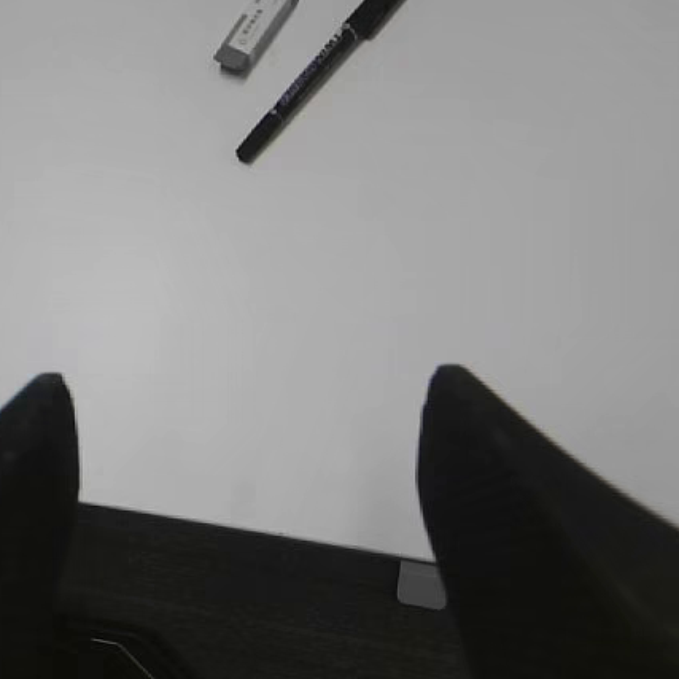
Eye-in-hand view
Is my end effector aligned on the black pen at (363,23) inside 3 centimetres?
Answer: no
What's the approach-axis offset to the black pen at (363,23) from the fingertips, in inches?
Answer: 12.1 inches
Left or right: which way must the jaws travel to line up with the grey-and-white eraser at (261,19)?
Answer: right
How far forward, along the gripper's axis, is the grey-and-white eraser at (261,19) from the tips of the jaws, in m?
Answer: 0.309 metres
